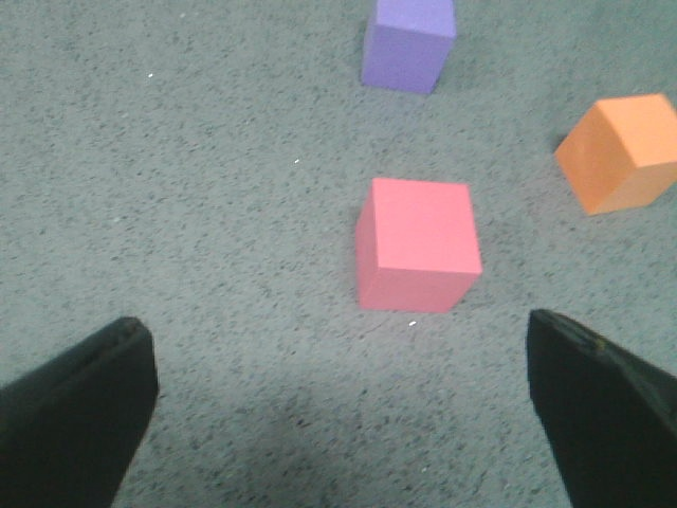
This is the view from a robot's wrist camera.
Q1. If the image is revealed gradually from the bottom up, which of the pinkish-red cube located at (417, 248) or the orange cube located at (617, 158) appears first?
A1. The pinkish-red cube

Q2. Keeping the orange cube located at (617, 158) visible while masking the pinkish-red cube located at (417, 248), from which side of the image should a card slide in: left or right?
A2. Left

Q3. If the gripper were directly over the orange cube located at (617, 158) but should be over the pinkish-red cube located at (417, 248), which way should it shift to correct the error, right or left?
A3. Left

